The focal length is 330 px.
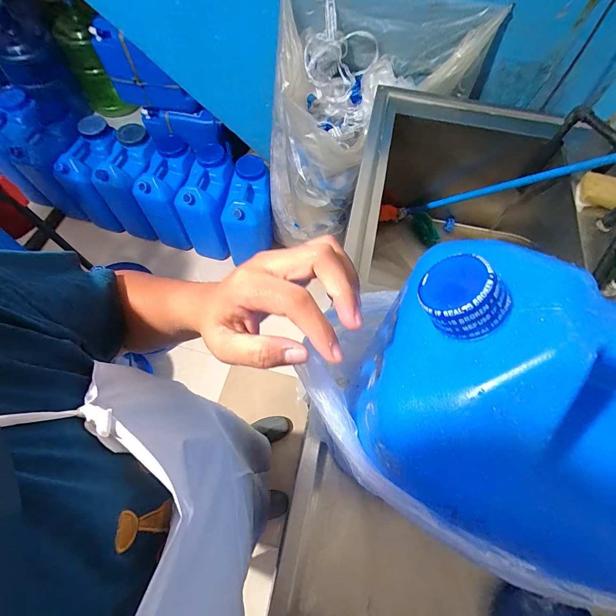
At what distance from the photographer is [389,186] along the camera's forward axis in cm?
111.8

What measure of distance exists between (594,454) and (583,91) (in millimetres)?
1245

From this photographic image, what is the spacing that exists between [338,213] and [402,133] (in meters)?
0.325

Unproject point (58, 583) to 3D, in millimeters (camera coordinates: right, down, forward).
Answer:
(-123, 135, 162)

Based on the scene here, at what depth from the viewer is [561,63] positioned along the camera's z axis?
0.910 meters

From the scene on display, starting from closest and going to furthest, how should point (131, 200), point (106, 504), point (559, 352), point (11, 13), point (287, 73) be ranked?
point (559, 352) → point (106, 504) → point (287, 73) → point (131, 200) → point (11, 13)

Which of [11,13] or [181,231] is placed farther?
[11,13]

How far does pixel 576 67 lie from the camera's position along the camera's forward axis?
0.911 m

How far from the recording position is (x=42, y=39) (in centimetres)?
175.7

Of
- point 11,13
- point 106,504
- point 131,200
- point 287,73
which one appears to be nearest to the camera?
point 106,504

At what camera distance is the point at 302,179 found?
43.78 inches

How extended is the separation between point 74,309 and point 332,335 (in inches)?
10.55

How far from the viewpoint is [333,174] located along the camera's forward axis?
1.057m

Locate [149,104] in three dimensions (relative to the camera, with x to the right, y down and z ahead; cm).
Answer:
(-79.0, -101.5, 164.1)

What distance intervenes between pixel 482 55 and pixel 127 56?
1.395 meters

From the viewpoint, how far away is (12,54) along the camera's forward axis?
63.47 inches

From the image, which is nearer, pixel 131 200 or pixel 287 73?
pixel 287 73

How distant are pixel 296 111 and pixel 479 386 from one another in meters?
1.049

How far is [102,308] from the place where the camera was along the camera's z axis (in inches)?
12.62

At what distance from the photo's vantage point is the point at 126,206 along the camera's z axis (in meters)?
1.491

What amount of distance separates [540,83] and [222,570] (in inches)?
52.69

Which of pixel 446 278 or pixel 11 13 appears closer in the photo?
pixel 446 278

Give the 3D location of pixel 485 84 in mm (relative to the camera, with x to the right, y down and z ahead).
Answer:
(539, -676, 998)
